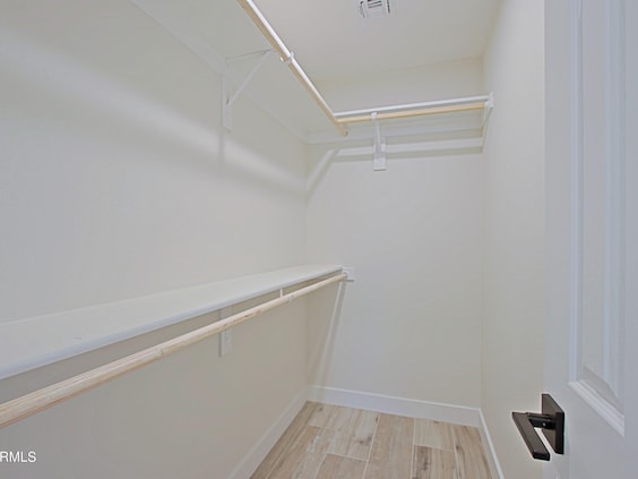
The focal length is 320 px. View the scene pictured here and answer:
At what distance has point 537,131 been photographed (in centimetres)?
104

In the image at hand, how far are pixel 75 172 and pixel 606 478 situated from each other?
1202 millimetres

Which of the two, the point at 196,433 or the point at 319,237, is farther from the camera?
the point at 319,237

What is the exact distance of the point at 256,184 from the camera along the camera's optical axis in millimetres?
1744

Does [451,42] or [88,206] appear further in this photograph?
[451,42]

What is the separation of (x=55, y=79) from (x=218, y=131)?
66 cm

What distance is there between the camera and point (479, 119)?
2060 mm

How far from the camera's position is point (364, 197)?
7.58ft

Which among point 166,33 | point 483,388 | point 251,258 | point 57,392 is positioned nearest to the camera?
point 57,392

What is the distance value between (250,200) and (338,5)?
3.48ft

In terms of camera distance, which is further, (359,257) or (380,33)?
(359,257)

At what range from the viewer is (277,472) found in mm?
1644

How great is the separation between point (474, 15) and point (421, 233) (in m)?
1.24

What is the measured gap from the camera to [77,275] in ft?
2.78

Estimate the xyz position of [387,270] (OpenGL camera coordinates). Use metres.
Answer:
(0.48, -0.21, -2.26)

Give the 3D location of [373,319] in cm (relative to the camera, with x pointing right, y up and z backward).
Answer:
(39, -57, -230)

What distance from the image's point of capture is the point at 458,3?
159cm

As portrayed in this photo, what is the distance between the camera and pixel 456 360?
2134mm

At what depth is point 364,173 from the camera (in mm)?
2311

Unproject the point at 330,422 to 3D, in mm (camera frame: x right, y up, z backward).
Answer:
(77, -1201, -2114)

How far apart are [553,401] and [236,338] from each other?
1270 millimetres

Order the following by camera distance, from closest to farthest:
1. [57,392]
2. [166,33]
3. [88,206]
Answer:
1. [57,392]
2. [88,206]
3. [166,33]

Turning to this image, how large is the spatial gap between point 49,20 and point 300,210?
1674 mm
